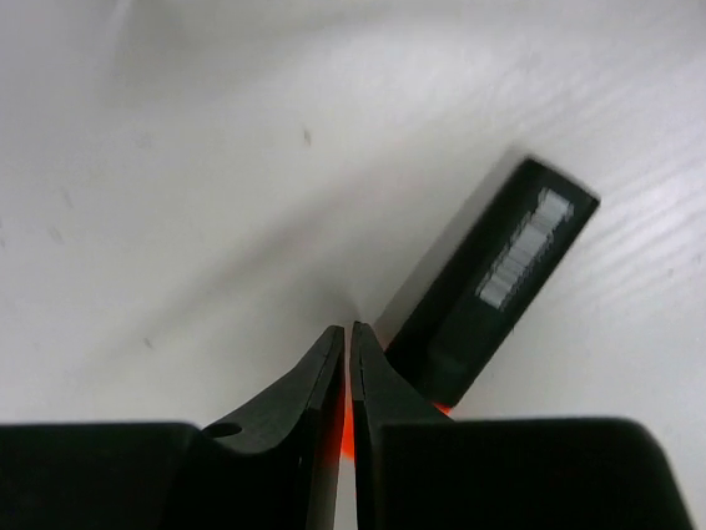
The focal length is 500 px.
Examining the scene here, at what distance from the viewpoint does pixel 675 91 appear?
126 millimetres

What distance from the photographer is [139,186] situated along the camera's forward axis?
0.148 meters

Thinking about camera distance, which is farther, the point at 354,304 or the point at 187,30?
the point at 354,304

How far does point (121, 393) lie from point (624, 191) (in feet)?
0.573

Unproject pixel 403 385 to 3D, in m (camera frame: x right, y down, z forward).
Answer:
(0.010, 0.024, 0.095)

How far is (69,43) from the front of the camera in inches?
5.36

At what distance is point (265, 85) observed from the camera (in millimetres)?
135

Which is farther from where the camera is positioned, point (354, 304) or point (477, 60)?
point (354, 304)

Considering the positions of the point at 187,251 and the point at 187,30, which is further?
the point at 187,251

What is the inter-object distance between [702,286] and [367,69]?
11.7 cm

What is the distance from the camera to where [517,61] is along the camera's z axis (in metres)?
0.128

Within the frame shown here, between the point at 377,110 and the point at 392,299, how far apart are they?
0.056 meters

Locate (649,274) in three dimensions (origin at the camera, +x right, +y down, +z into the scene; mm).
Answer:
(88, 3, 143)

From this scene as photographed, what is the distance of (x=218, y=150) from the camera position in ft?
0.467

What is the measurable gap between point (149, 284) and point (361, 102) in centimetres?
8.7

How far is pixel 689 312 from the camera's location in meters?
0.146

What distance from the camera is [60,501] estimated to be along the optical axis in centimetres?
3.1

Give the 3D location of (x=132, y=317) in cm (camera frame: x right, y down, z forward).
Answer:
(-7.2, 1.7, 16.3)

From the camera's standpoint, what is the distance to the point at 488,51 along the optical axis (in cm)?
12.8

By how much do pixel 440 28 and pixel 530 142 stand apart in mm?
39

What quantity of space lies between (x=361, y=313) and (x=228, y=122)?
0.068 meters
